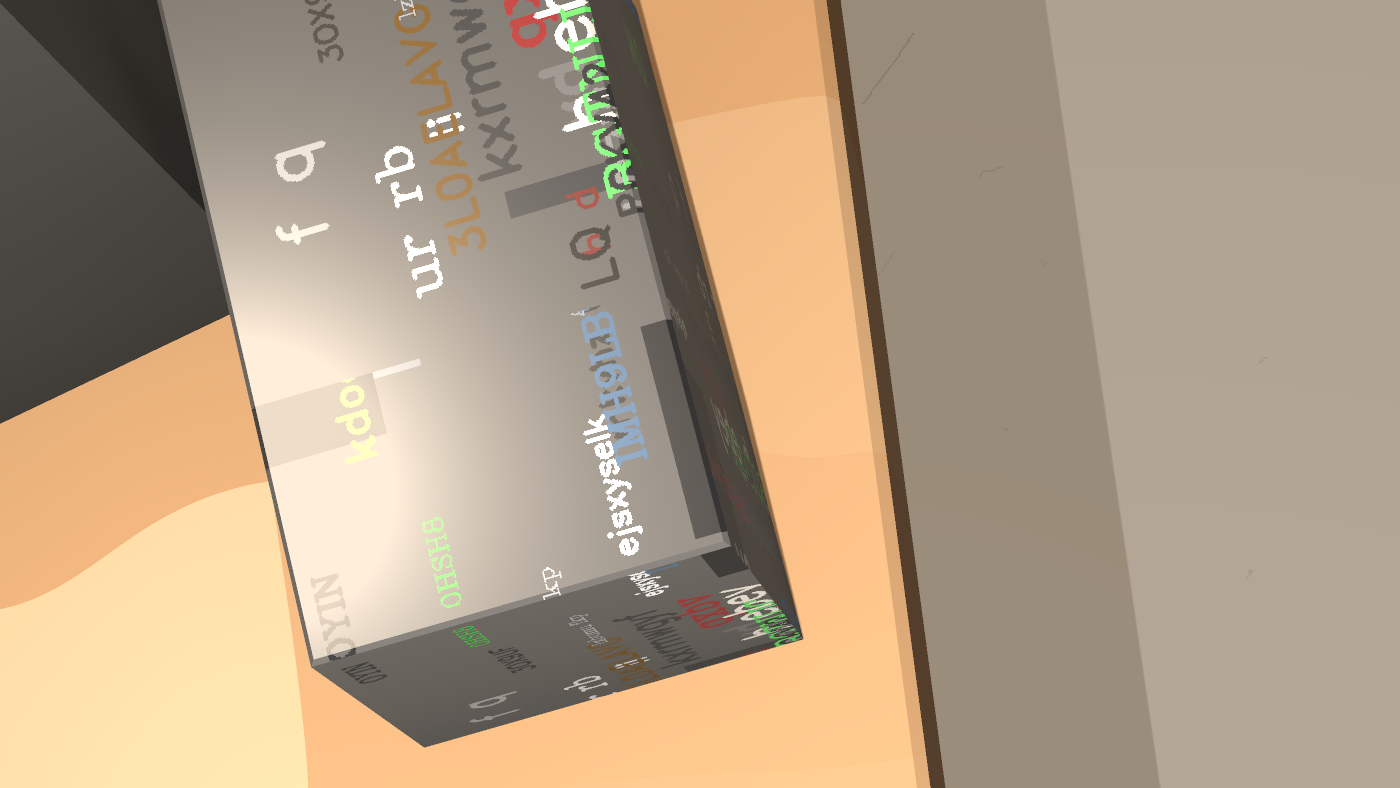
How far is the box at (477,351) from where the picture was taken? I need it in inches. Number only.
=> 25.4
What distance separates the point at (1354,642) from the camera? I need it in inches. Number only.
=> 63.8
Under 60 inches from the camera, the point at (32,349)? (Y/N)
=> Y
